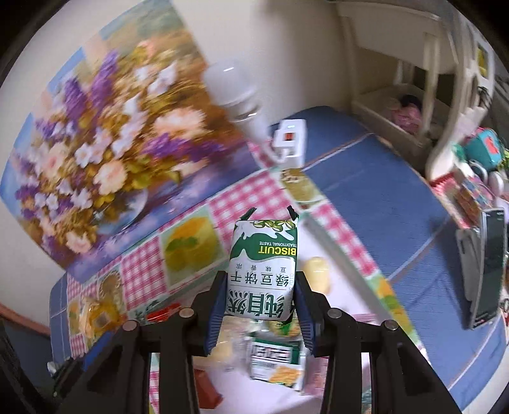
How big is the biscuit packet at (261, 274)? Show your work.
True size ~ 6.0 cm
Edges: (258, 319), (265, 219)
Apparent size = sqrt((265 - 258)**2 + (319 - 219)**2) = 100 px
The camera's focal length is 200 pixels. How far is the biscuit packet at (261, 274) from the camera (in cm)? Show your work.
Depth = focal length * true size / apparent size = 200 * 6.0 / 100 = 12.0 cm
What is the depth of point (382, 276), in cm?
20.5
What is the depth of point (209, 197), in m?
0.356
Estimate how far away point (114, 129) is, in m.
0.222
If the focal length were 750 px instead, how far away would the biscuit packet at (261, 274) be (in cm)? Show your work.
Depth = focal length * true size / apparent size = 750 * 6.0 / 100 = 45.0 cm
